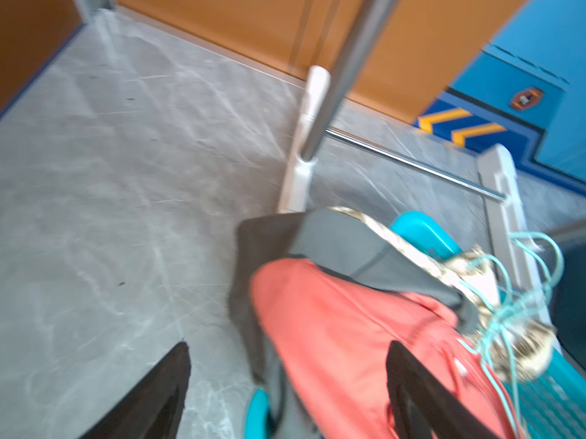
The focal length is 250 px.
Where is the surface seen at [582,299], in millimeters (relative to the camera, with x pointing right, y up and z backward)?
(448, -116, -385)

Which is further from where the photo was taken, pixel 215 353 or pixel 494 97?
pixel 494 97

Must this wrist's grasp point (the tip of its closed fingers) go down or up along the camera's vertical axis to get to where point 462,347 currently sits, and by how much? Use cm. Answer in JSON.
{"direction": "down", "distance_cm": 5.7}

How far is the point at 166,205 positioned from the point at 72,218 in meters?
0.096

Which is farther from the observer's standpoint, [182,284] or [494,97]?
[494,97]

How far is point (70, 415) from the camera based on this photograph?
21.6 centimetres

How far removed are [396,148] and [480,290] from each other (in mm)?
288

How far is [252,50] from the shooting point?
45.1 centimetres

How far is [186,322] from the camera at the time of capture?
26.6 centimetres

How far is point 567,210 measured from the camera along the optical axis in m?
0.551

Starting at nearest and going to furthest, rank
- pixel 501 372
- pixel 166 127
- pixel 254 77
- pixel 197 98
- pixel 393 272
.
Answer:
pixel 393 272 < pixel 501 372 < pixel 166 127 < pixel 197 98 < pixel 254 77

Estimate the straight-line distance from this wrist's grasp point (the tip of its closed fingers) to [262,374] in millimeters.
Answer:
90

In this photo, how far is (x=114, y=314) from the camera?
25.1 cm

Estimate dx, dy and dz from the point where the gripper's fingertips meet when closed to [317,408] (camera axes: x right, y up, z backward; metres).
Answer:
(0.017, -0.069, -0.069)

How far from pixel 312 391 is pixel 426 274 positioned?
0.134m

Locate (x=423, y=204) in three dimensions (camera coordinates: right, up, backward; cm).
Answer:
(22.6, 2.4, -42.9)

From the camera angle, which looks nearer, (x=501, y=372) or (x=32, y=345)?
(x=32, y=345)

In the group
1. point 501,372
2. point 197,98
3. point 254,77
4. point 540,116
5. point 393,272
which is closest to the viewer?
point 393,272

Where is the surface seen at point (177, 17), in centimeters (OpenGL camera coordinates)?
(-20.5, 33.4, -42.6)

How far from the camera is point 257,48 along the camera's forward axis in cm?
44.7

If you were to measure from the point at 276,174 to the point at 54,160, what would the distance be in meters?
0.271

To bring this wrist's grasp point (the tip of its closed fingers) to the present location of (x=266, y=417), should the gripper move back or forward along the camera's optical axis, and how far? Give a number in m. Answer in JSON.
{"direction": "forward", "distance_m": 0.073}

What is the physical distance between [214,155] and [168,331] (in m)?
0.218

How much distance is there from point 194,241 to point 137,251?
0.200 feet

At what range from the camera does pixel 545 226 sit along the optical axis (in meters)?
0.506

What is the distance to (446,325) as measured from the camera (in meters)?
0.217

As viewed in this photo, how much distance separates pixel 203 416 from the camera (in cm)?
24.1
